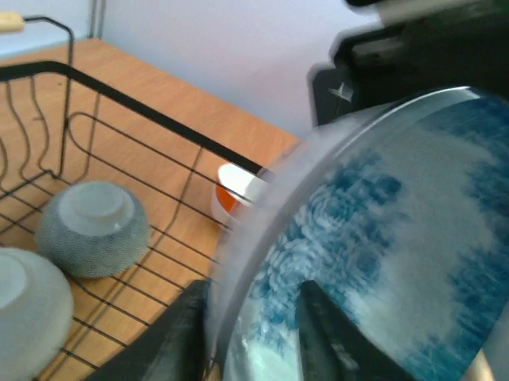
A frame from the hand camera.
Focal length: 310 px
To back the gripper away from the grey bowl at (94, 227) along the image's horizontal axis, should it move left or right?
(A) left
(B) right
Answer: B
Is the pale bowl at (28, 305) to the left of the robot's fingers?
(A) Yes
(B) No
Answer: A
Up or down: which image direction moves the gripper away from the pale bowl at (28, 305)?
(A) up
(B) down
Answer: A
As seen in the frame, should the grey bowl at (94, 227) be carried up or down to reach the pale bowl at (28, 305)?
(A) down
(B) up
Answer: A
